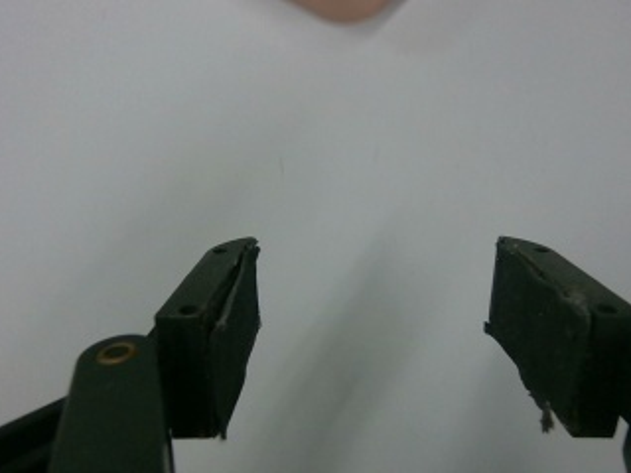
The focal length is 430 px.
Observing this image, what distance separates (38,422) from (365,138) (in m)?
0.162

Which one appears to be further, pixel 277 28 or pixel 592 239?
pixel 277 28

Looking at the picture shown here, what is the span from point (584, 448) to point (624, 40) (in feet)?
0.650

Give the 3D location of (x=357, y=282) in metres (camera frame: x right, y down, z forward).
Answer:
(0.017, 0.019, 0.172)

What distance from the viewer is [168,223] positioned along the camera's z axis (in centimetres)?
18.5

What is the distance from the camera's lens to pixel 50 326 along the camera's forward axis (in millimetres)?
173

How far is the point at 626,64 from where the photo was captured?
0.204 metres

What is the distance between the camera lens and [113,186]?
19.3 centimetres

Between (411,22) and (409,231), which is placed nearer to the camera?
(409,231)

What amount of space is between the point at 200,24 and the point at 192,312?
19.5 centimetres

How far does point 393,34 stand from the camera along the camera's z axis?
0.702 feet

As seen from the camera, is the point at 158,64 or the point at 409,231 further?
the point at 158,64

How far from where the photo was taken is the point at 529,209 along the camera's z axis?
0.587ft

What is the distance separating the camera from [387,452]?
0.484 feet

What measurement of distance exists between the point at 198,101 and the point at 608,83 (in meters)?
0.199

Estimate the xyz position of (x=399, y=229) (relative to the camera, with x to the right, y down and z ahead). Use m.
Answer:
(0.035, -0.003, 0.179)

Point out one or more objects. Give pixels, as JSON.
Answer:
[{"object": "soap dish", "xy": [344, 10]}]

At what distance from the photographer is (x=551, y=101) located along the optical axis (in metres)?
0.197
